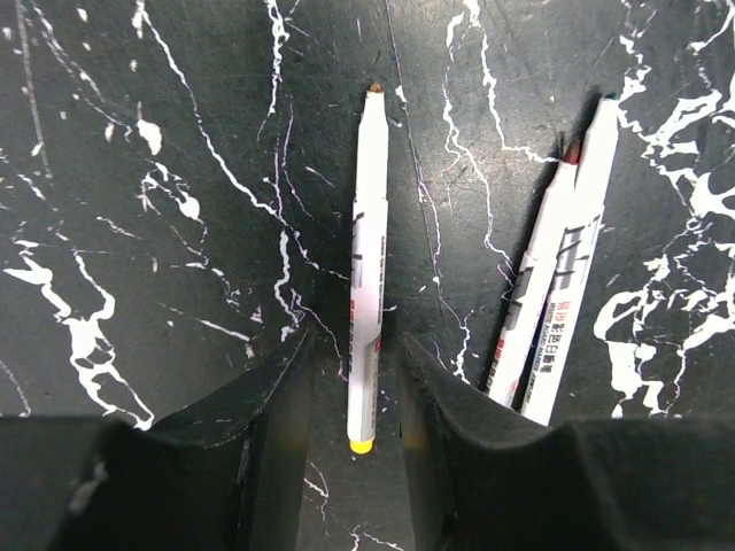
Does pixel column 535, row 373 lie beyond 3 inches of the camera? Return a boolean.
True
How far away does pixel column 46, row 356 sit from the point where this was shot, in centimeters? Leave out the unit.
15.6
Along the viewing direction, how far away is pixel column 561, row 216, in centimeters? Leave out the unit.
13.3
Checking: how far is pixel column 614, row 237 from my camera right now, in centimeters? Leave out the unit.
14.4
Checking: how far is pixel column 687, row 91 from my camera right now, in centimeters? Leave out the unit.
12.4
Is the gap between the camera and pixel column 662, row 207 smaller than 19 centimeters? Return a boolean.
True
